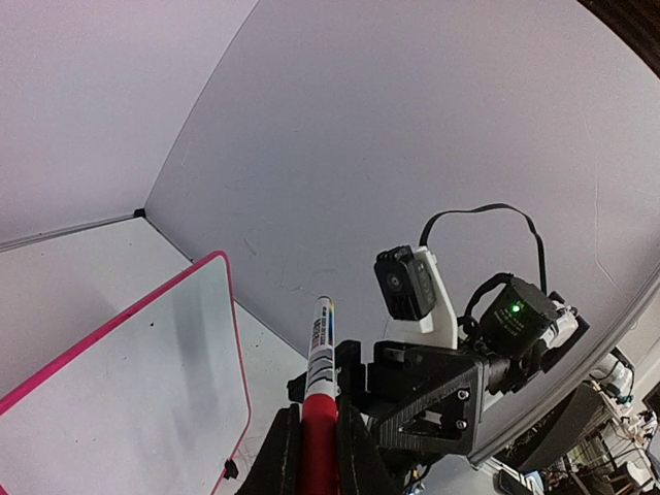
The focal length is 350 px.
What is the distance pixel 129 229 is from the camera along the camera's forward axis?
71.8 cm

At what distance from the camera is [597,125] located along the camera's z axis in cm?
50.3

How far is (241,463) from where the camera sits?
1.431 ft

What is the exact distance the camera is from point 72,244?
0.563m

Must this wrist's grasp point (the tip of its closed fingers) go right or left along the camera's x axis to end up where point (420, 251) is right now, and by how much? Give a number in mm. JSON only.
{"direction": "right", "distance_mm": 72}

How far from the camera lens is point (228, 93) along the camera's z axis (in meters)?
0.709

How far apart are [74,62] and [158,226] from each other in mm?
485

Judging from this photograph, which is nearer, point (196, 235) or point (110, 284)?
point (110, 284)

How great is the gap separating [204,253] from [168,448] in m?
0.566

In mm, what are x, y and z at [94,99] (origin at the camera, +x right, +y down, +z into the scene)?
(-388, -242, 482)

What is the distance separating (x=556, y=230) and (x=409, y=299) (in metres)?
0.507

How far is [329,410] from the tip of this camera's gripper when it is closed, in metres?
0.008

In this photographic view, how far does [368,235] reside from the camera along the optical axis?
68.5cm

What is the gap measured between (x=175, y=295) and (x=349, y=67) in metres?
0.538

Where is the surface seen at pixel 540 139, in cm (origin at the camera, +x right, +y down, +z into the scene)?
(41.0, -18.9, 54.9)

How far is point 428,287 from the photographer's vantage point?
25.0 centimetres

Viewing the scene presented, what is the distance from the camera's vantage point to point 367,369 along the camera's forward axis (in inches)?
12.31

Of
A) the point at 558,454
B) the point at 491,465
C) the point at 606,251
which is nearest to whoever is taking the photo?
the point at 606,251

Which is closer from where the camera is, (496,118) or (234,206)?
(496,118)

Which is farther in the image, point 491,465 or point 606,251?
point 491,465

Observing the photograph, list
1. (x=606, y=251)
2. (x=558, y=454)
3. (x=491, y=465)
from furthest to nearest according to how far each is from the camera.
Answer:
(x=558, y=454), (x=491, y=465), (x=606, y=251)

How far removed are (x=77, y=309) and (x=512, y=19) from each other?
931mm

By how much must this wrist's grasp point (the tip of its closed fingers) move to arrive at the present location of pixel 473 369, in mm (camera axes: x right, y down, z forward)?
(94, 28, 99)

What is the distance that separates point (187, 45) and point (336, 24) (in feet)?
0.988

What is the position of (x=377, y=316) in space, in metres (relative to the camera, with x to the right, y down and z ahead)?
(0.117, 0.155, 0.709)

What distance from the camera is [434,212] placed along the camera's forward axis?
0.639m

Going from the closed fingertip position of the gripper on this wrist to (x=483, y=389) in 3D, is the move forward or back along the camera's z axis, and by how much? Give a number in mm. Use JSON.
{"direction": "forward", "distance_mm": 102}
